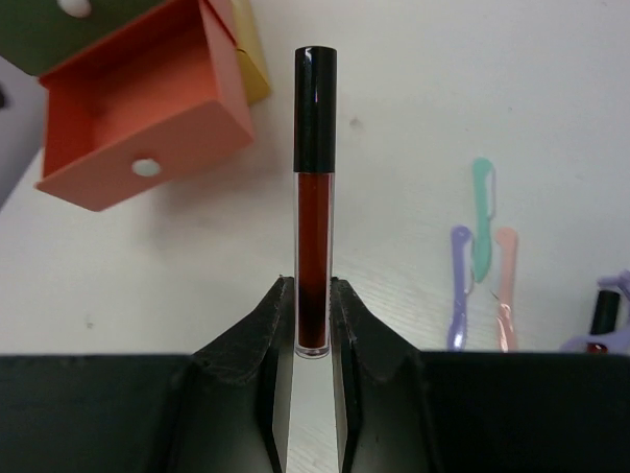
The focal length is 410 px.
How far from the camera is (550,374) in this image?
0.033 m

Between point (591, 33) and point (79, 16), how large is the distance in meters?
0.437

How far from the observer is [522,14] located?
38.6 cm

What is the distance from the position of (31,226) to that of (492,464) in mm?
651

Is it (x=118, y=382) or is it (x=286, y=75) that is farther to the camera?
(x=286, y=75)

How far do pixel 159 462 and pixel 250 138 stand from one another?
1.104 ft

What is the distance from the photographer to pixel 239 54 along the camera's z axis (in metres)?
0.408

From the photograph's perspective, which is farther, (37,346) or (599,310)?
(37,346)

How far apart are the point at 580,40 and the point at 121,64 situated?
44.9 cm

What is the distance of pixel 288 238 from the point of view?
0.389 m

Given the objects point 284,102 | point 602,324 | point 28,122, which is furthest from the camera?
point 28,122

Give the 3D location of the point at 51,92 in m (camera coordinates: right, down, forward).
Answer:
(-0.256, -0.140, 0.391)

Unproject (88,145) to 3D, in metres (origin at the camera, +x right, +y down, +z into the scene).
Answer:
(-0.233, -0.093, 0.416)

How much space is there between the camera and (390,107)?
402 mm

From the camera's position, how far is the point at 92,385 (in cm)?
3.3

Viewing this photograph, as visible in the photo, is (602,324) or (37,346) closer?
(602,324)

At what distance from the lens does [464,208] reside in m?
0.337

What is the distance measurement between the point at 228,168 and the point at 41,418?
0.435 metres

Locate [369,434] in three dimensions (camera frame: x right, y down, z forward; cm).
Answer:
(0.8, 2.8, 5.8)

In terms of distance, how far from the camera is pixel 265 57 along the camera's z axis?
0.496 metres

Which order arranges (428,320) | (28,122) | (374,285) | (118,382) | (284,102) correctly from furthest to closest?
1. (28,122)
2. (284,102)
3. (374,285)
4. (428,320)
5. (118,382)

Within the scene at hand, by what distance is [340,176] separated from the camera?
39.3 cm
